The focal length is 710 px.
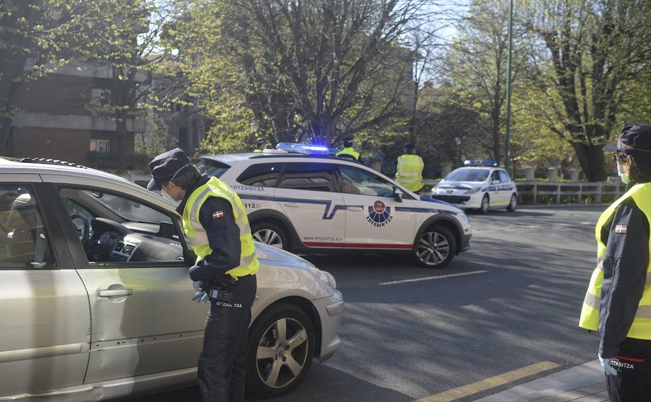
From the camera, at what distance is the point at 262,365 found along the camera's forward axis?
4835mm

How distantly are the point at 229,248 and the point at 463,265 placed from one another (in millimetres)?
8396

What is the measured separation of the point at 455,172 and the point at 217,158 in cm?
1624

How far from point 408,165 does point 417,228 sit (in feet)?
12.6

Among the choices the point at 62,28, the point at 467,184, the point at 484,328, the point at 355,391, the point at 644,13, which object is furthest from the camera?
the point at 644,13

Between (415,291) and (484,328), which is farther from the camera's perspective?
(415,291)

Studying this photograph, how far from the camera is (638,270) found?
2955mm

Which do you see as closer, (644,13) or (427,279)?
(427,279)

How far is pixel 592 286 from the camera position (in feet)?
10.6

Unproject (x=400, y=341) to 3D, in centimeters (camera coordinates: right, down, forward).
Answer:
(70, 131, 659)

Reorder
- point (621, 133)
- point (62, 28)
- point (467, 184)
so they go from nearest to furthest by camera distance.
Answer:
point (621, 133)
point (62, 28)
point (467, 184)

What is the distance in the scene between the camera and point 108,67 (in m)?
39.0

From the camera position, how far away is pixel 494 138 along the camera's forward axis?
45.1 m

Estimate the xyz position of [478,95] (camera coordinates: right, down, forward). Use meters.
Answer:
(9.40, -6.46, 43.46)

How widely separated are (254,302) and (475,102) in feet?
134

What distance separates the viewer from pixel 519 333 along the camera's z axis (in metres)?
7.15

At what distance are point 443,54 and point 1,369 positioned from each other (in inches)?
877

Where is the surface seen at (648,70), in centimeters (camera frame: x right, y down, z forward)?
(1629, -657, 3564)

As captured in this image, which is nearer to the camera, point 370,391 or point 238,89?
point 370,391

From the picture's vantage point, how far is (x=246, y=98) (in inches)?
954

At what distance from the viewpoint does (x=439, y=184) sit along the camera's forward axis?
2445 cm

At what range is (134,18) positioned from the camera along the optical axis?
23404mm

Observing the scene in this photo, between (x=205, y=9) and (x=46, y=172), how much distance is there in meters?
21.4
